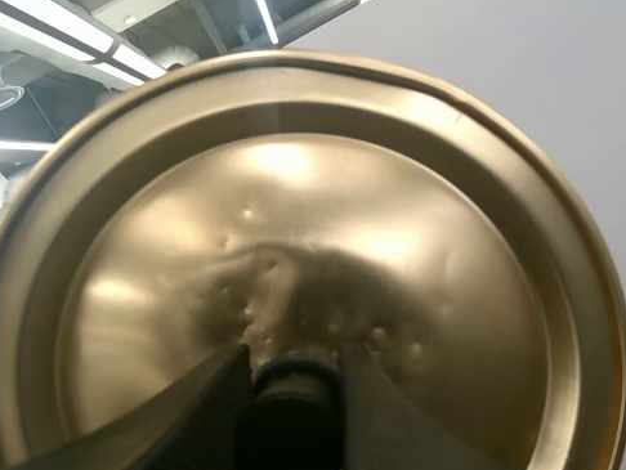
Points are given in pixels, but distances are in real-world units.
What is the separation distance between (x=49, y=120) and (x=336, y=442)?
3.139 meters

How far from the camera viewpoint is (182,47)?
317.5cm

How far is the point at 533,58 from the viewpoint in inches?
13.75

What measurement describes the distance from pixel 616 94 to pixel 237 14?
316.9cm

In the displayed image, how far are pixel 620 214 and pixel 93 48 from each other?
2.538 metres

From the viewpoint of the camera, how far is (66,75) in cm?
279.9

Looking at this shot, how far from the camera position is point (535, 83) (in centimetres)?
35.1

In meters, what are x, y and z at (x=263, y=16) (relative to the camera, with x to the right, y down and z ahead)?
(-0.306, -1.370, 3.162)

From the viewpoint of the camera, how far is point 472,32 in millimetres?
348

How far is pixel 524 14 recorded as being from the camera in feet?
1.137

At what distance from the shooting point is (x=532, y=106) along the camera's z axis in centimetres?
35.3

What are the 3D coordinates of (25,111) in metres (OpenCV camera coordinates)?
(-1.499, -0.646, 2.714)

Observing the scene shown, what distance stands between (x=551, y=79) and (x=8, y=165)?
298.1cm

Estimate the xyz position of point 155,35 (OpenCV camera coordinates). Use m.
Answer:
(-0.965, -1.229, 3.152)

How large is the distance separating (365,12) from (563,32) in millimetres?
144

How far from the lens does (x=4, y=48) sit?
2.576 m

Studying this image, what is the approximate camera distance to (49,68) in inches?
107.08
